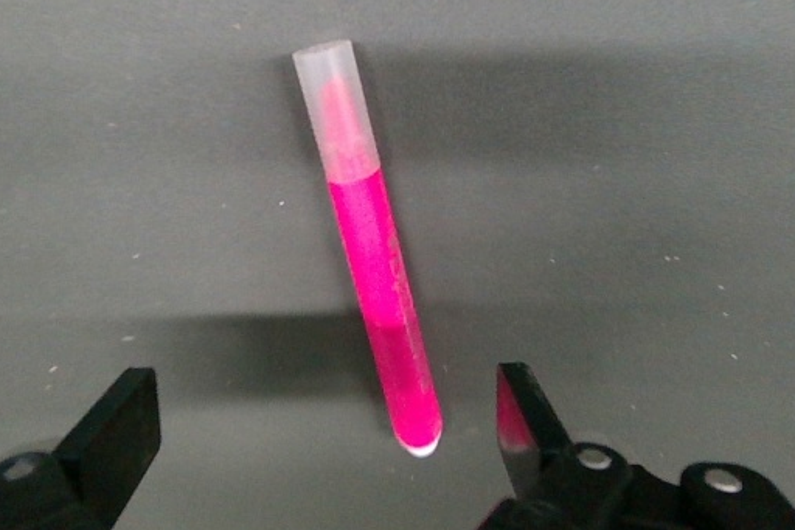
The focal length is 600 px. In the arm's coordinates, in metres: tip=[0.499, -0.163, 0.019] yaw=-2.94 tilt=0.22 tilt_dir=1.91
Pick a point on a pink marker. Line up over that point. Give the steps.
Pink marker: at (326, 67)
Spot straight below the gripper: (332, 356)
Offset right in the image: about 0.001 m
Offset up in the image: about 0.090 m
Image right, in the arm's axes = (cos(yaw), sin(yaw)) = (cos(-2.94), sin(-2.94)) = (-0.980, -0.200)
Image up, in the arm's axes = (-sin(yaw), cos(yaw)) = (0.200, -0.980)
Move = offset right * image right + offset up * image up = 0.001 * (-0.980, -0.200) + 0.090 * (0.200, -0.980) = (0.017, -0.088) m
Goal = tip + move = (0.499, -0.163) + (0.017, -0.088) = (0.516, -0.251) m
Distance to move = sqrt(0.017^2 + (-0.088)^2) = 0.090 m
Lined up before moving (within 0.02 m)? 0.090 >= 0.02, so no
